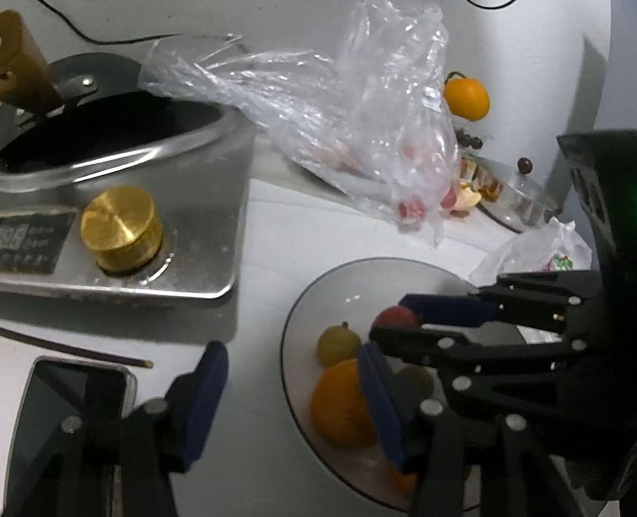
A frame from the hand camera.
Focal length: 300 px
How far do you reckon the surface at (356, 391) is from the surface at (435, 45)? 36.6 cm
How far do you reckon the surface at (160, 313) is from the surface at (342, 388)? 13.6 cm
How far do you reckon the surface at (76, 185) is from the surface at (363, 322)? 22.0 cm
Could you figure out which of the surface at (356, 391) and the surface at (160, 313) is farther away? The surface at (160, 313)
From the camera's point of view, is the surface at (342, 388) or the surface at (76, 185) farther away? The surface at (76, 185)
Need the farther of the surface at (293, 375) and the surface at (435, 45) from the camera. The surface at (435, 45)
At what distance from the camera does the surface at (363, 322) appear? 19.8 cm
